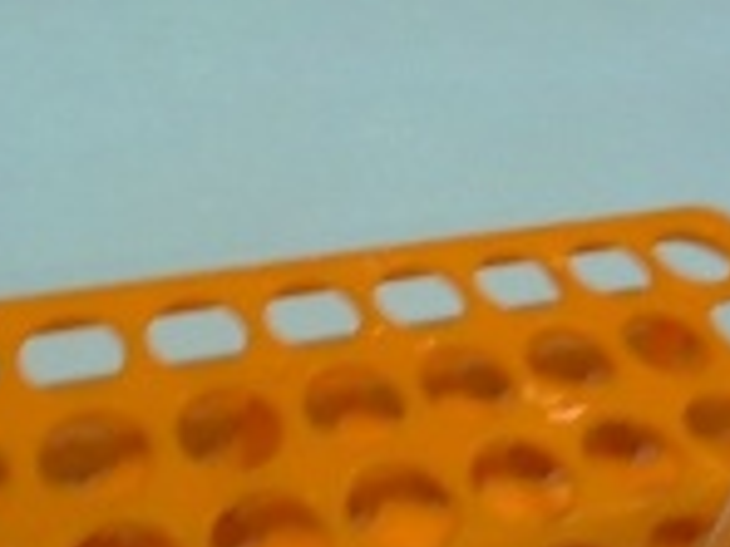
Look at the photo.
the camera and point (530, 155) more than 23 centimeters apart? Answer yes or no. yes
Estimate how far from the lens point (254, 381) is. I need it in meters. 0.193 meters
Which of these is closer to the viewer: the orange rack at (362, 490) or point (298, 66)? the orange rack at (362, 490)
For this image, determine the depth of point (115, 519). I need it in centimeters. 17.0 centimeters
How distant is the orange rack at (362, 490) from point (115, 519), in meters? 0.040 meters
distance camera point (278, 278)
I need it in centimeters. 21.2 centimeters
